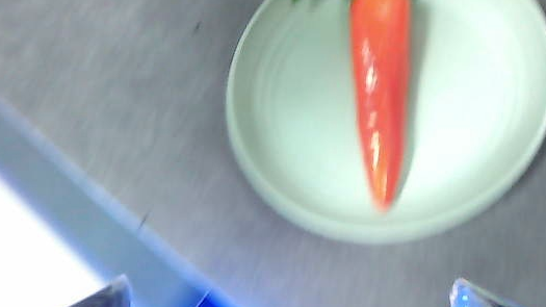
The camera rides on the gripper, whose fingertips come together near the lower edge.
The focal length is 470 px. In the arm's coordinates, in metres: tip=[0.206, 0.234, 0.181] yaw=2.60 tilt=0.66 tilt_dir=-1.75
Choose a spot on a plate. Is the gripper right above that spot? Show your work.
Plate: pixel (482, 86)
Going straight down, the gripper lands at: (363, 306)
Error right in the picture ≈ 0.078 m
Error up in the picture ≈ 0.134 m
Picture right, in the arm's axes = (cos(yaw), sin(yaw)) = (cos(2.60), sin(2.60)) = (-0.857, 0.516)
Picture up, in the arm's axes = (-sin(yaw), cos(yaw)) = (-0.516, -0.857)
Move = error right × picture right + error up × picture up = 0.078 × (-0.857, 0.516) + 0.134 × (-0.516, -0.857) = (-0.136, -0.075) m
Goal = tip + move = (0.206, 0.234) + (-0.136, -0.075) = (0.070, 0.159) m
Length of the move = √((-0.136)² + (-0.075)²) = 0.155 m
Lined up (within 0.02 m)? 0.155 ≥ 0.02, so no
